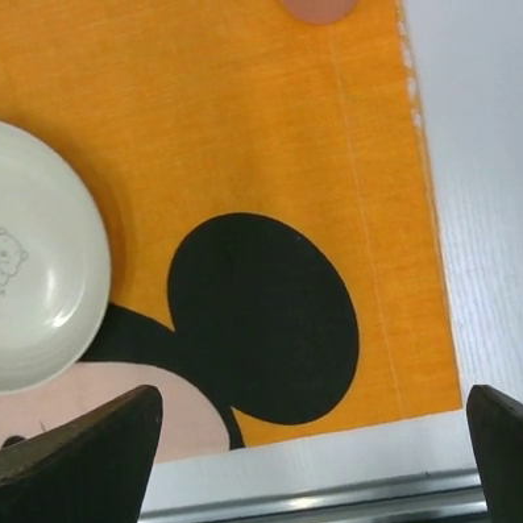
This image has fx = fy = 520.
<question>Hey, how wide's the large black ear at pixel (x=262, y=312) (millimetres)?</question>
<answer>Approximately 162mm.</answer>
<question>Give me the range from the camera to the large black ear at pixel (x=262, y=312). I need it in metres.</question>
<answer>That's 0.384m.</answer>
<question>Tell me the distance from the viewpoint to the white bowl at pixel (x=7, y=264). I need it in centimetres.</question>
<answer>38.8cm or so.</answer>
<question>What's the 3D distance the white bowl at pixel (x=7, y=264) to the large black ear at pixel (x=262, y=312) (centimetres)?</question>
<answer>It comes to 19.8cm.</answer>
